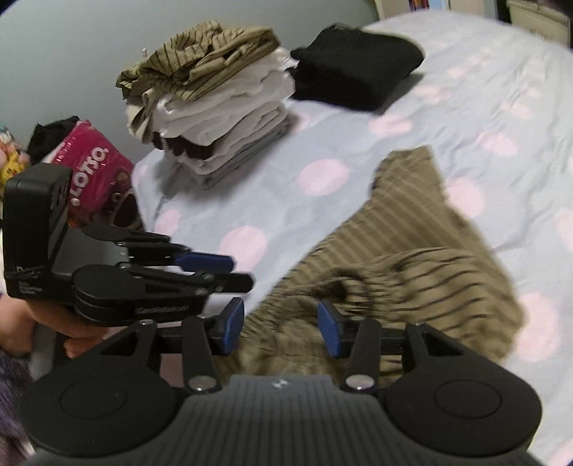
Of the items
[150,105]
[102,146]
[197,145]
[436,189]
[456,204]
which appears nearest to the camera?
[436,189]

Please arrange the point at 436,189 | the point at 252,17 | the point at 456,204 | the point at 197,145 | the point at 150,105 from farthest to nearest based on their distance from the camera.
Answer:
the point at 252,17
the point at 197,145
the point at 150,105
the point at 456,204
the point at 436,189

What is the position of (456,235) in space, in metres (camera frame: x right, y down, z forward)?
(0.150, -0.005, 0.198)

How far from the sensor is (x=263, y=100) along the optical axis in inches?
15.11

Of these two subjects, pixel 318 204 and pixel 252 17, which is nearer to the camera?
pixel 318 204

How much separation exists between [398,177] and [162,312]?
9.62 inches

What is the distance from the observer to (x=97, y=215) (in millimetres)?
1048

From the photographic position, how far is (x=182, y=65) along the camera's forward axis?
25.2cm

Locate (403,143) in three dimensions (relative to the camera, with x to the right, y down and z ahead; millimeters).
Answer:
(178, -142, 348)

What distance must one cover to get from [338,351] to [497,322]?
145 millimetres

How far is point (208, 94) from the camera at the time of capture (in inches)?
12.49

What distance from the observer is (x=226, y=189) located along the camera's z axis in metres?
0.43

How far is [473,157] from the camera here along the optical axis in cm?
29.3

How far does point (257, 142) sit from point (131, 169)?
0.93 meters

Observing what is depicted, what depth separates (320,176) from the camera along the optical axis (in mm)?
369

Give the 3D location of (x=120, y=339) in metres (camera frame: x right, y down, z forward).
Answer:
(-0.051, 0.031, 0.070)

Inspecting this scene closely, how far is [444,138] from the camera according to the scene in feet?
1.07

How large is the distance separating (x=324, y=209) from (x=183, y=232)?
0.23 m

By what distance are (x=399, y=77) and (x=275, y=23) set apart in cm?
137.7

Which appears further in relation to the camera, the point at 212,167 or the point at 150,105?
the point at 212,167

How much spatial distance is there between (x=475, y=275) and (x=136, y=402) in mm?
204

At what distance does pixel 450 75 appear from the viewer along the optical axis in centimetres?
42.3

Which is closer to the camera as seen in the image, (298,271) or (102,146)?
(298,271)
